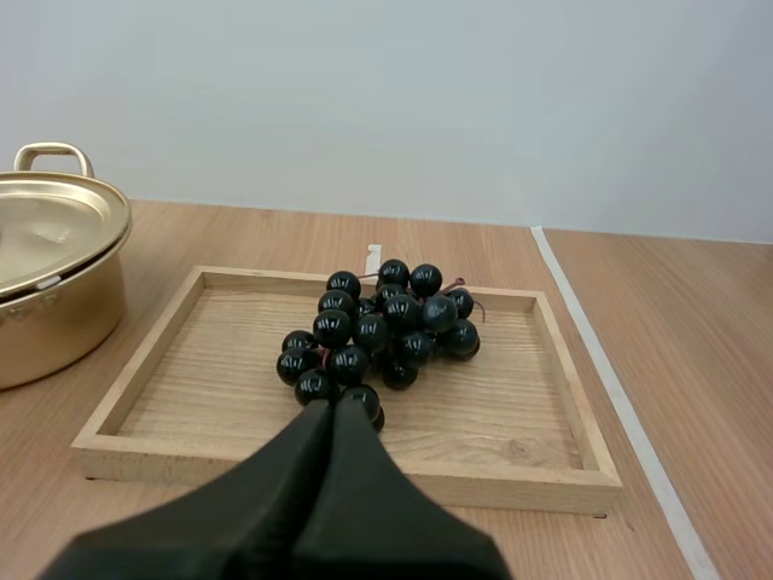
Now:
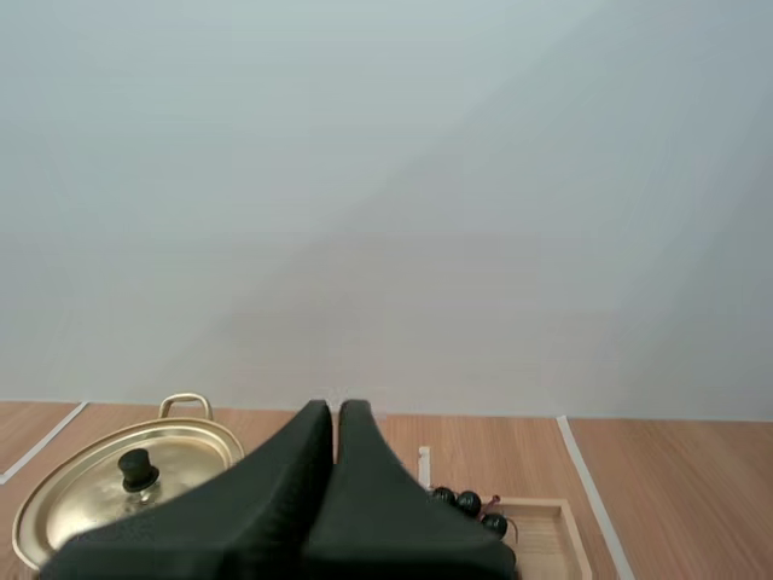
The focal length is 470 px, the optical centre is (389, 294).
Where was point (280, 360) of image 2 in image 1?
[196, 133]
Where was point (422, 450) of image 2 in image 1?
[372, 247]
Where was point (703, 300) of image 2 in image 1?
[733, 75]
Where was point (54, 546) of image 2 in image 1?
out of view
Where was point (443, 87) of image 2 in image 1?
out of view
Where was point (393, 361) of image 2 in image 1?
[340, 141]
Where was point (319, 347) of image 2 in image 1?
[246, 115]
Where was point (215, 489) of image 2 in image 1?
on the gripper
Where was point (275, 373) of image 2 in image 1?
[190, 152]
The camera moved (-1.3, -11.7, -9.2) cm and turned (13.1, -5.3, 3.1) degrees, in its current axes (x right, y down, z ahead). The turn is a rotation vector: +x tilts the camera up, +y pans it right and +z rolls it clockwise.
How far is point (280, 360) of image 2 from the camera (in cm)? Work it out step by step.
Same point in image 1: (196, 133)
Lens distortion: small
Corrected for the turn = (196, 133) rotated by (-13.1, 5.3, -3.1) degrees = (248, 258)
Parallax in y = 258 − 360 = -102 px
Pixels from centre = 258 − 294 = -36 px
Depth = (focal length × move down − pixels from centre × move ahead) ÷ parallax = (470 × (-11.7) − (-36) × (-9.2)) ÷ (-102) = (-5499 − 331.2) ÷ (-102) = -5830.2 ÷ (-102) = 57.2 cm
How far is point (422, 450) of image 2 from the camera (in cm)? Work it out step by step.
Same point in image 1: (372, 247)
Lens distortion: small
Corrected for the turn = (372, 247) rotated by (-13.1, 5.3, -3.1) degrees = (416, 355)
Parallax in y = 355 − 450 = -95 px
Pixels from centre = 355 − 294 = 61 px
Depth = (focal length × move down − pixels from centre × move ahead) ÷ parallax = (470 × (-11.7) − 61 × (-9.2)) ÷ (-95) = (-5499 − (-561.2)) ÷ (-95) = -4937.8 ÷ (-95) = 52.0 cm
